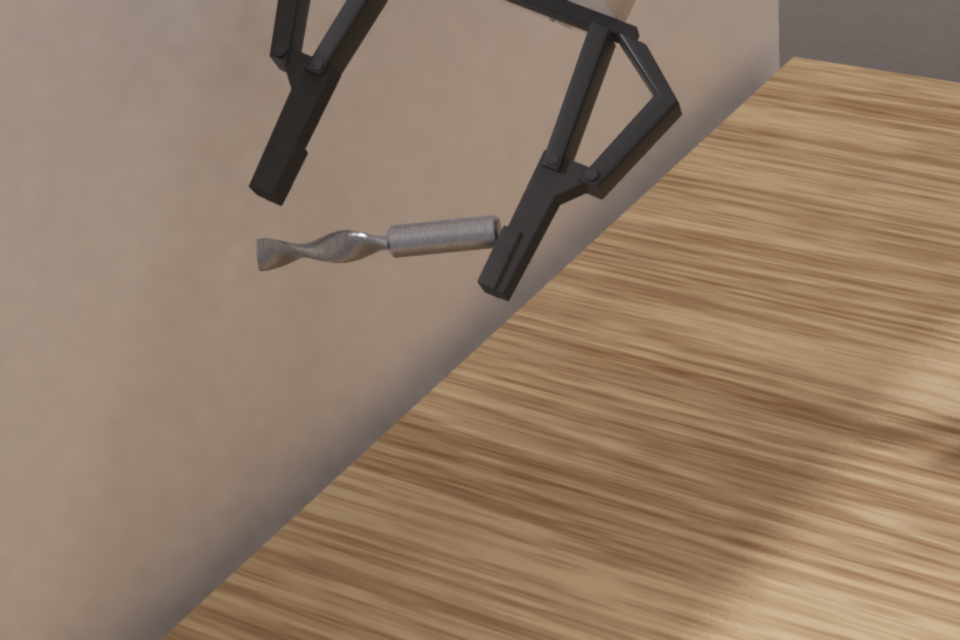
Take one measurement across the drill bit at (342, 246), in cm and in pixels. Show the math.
Actual span ≈ 8.9 cm
Opposite edges: (257, 255), (500, 230)
Apparent span = √((500 − 257)² + (255 − 230)²) = 244 px
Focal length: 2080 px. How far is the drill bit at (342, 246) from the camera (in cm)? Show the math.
Distance = focal length × actual span ÷ apparent span = 2080 × 8.9 ÷ 244 = 75.9 cm
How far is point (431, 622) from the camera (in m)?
0.803
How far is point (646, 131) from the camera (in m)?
0.722
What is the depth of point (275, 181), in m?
0.744
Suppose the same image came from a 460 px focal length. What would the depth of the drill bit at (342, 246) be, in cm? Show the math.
Distance = focal length × actual span ÷ apparent span = 460 × 8.9 ÷ 244 = 16.8 cm
